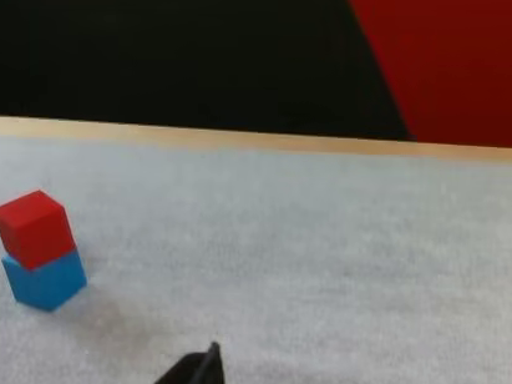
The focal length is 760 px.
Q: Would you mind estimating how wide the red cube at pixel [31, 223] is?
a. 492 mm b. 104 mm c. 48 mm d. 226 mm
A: c
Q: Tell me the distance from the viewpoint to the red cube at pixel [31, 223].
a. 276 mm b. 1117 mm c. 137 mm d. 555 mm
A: d
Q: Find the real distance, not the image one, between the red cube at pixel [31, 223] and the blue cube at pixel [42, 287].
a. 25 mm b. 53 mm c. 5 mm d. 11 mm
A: b
